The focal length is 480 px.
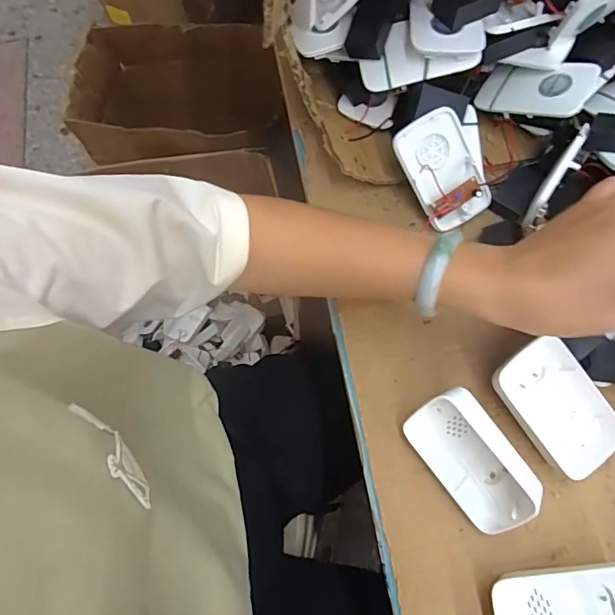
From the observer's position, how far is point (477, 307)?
286 mm

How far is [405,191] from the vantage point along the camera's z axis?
0.433m

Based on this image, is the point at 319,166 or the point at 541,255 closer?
the point at 541,255

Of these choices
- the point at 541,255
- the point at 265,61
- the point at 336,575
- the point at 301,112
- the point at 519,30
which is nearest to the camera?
the point at 541,255

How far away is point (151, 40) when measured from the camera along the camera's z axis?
43.58 inches

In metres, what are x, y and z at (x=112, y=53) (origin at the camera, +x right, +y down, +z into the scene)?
(-0.446, -0.587, 1.135)

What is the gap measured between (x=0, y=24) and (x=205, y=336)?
4.678ft

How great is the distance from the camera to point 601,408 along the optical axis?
33.7 cm

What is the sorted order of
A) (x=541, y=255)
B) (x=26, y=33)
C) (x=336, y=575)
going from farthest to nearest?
1. (x=26, y=33)
2. (x=336, y=575)
3. (x=541, y=255)

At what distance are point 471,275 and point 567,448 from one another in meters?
0.157

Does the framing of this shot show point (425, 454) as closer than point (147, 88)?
Yes

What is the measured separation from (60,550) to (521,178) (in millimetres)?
409

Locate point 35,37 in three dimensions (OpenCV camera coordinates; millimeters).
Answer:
(-880, -884, 1625)

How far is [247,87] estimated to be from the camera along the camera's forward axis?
120.9 cm

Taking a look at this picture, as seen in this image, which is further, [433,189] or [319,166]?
[319,166]

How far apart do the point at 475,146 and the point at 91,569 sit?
416 mm

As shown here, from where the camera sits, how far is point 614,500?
33.4 centimetres

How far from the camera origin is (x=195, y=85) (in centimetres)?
122.4

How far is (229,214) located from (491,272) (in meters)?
0.172

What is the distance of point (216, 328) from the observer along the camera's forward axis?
107.2 cm

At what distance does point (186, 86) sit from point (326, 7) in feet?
3.136

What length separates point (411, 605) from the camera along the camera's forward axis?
1.075 ft

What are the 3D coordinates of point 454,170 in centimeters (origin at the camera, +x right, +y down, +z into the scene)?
(12.7, -11.9, 39.9)
